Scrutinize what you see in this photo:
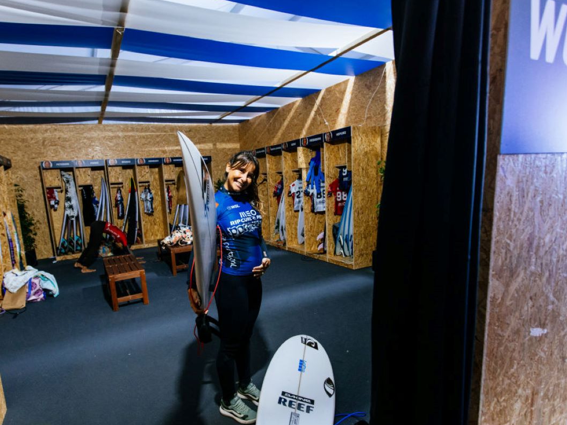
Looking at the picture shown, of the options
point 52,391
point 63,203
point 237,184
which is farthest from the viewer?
point 63,203

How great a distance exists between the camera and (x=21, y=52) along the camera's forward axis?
281cm

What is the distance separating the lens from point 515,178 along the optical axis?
2.60 feet

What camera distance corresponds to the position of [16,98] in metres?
4.10

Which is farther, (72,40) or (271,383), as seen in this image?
(72,40)

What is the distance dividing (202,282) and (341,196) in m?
3.40

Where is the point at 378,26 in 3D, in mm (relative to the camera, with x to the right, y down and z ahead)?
(860, -1695, 2776)

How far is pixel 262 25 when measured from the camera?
2.63 metres

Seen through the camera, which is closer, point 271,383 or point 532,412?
point 532,412

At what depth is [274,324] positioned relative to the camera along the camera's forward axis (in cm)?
289

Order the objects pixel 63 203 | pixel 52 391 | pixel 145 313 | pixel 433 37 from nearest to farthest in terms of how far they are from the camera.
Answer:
pixel 433 37, pixel 52 391, pixel 145 313, pixel 63 203

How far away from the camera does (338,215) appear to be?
4.74 m

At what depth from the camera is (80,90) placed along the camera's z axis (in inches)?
160

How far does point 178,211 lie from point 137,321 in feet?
11.7

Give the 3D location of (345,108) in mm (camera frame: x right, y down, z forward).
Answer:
(964, -1616, 4767)

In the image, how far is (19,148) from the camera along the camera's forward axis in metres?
5.87

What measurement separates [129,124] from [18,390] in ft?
18.2

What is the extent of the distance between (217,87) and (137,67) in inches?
47.7

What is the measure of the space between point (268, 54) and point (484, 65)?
10.1ft

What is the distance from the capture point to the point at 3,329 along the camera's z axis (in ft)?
10.2

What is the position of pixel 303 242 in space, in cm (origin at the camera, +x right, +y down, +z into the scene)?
(37, 55, 563)

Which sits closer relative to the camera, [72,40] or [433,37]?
[433,37]

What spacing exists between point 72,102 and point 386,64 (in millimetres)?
4550
